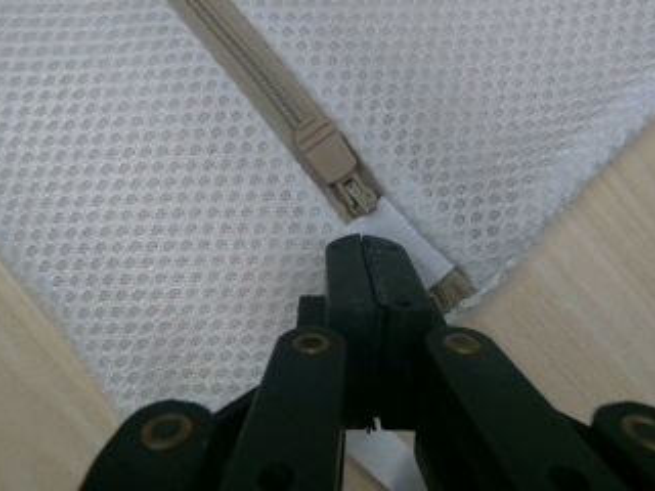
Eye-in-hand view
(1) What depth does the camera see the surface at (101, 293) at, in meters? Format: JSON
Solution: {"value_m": 0.11}
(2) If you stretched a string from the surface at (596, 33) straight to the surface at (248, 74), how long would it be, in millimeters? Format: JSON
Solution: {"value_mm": 94}
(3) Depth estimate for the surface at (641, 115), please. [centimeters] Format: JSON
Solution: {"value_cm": 12}
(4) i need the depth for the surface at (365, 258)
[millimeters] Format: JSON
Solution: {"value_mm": 84}
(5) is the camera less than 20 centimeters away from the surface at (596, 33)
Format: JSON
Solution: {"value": true}
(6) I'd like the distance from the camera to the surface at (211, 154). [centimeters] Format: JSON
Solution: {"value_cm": 11}
